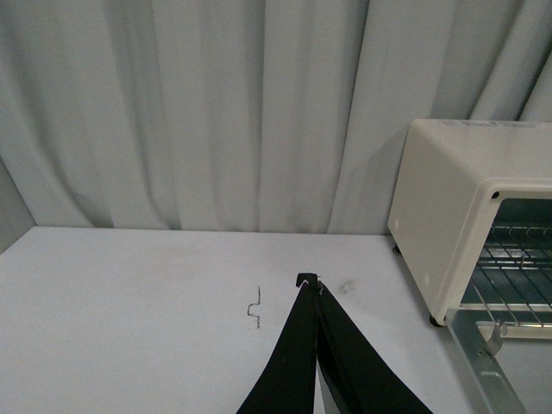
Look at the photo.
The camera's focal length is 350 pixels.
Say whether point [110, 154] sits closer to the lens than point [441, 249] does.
nope

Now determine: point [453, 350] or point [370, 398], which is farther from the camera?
point [453, 350]

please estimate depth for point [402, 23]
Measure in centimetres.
roughly 38.7 centimetres

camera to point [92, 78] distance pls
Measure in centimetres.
roughly 42.4 centimetres

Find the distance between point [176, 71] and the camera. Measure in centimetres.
roughly 41.7 centimetres

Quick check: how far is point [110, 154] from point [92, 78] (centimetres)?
roughly 10.3 centimetres

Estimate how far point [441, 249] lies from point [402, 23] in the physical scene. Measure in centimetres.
roughly 25.7 centimetres

